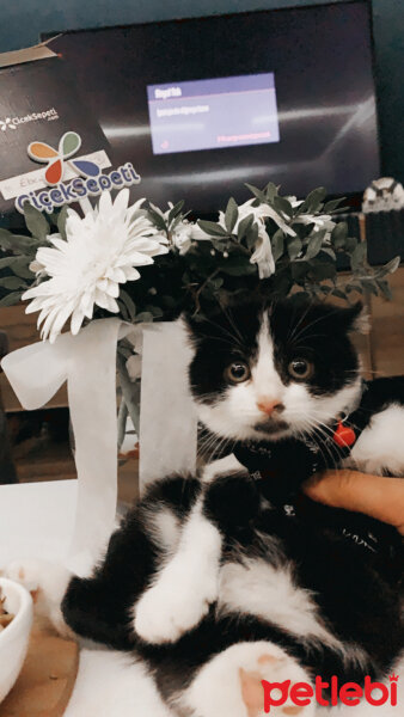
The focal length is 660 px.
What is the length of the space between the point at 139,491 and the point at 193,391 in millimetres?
120

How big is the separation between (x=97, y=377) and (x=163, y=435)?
0.26 feet

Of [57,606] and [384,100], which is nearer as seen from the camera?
[57,606]

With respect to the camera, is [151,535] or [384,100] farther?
[384,100]

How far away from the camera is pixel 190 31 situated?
2.66 m

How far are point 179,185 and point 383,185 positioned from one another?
846mm

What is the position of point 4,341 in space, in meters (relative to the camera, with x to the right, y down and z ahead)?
(-0.45, -0.04, 1.50)

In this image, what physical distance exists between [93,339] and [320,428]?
0.72ft

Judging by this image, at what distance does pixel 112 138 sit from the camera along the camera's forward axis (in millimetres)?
2756

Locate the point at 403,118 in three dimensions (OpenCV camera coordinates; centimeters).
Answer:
(90, -107, 297)

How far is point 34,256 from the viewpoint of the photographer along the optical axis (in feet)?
2.04

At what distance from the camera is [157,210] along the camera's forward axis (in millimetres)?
636

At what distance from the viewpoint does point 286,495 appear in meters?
0.49

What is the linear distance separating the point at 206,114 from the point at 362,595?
257 centimetres

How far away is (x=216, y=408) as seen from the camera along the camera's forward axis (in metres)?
0.50

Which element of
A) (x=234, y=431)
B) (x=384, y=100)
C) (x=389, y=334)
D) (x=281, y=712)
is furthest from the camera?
(x=384, y=100)

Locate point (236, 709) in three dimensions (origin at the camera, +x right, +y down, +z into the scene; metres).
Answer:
(0.02, 0.21, 0.40)

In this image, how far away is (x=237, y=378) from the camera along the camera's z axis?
19.4 inches

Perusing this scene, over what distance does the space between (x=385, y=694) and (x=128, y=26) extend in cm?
272

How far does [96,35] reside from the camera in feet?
8.68

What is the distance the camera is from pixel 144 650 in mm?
462

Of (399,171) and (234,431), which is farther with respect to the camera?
(399,171)

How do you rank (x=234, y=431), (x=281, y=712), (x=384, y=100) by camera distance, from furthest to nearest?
(x=384, y=100)
(x=234, y=431)
(x=281, y=712)
